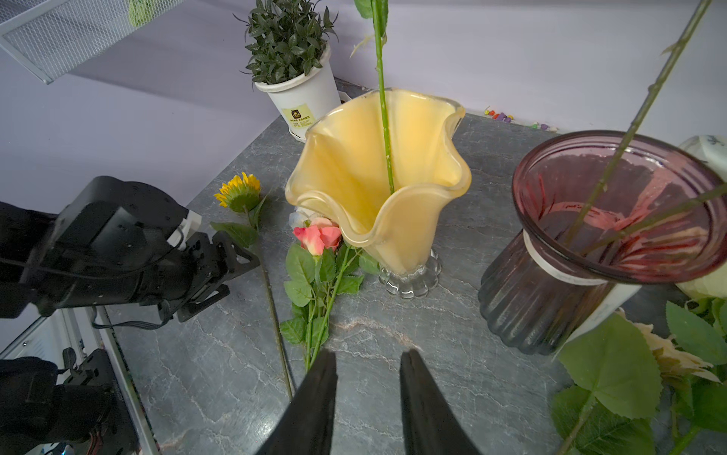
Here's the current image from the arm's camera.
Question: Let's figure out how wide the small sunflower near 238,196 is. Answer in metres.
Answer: roughly 0.081 metres

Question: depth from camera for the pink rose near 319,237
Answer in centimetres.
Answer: Depth: 36.9 centimetres.

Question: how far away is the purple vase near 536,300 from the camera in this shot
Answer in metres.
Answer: About 0.212 metres from the camera.

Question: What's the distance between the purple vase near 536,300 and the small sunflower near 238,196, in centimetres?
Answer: It's about 48.9 centimetres.

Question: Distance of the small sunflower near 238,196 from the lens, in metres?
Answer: Somewhere near 0.492 metres.

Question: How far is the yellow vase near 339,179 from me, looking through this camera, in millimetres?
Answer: Close to 236 millimetres.

